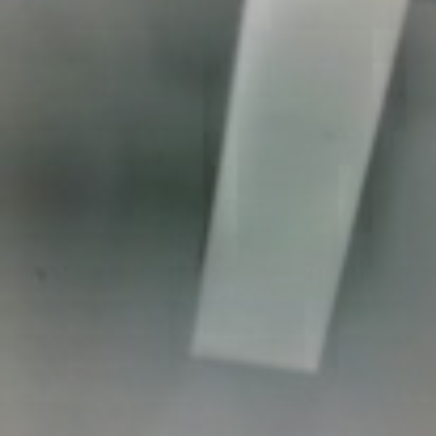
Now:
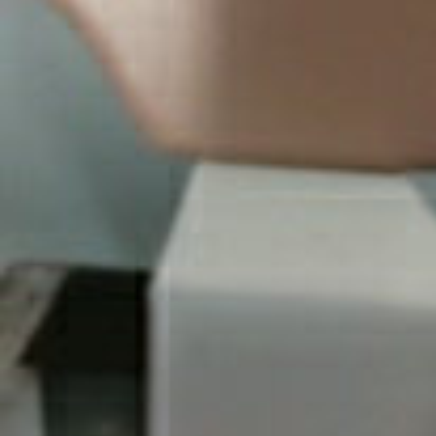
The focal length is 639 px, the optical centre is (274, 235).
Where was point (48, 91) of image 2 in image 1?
out of view
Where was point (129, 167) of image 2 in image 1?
out of view
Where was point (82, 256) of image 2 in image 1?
out of view
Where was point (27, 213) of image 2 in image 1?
out of view
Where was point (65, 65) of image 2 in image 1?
out of view
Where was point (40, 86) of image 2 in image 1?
out of view
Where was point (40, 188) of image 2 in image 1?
out of view
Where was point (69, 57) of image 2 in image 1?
out of view
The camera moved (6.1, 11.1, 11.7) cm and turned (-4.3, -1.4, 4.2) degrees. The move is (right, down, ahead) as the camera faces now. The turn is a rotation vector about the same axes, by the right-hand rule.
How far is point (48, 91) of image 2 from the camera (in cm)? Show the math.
In image 1: out of view, so can't triangulate
Estimated depth ≈ 10.0 cm
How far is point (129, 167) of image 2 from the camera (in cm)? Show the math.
In image 1: out of view, so can't triangulate
Estimated depth ≈ 10.4 cm
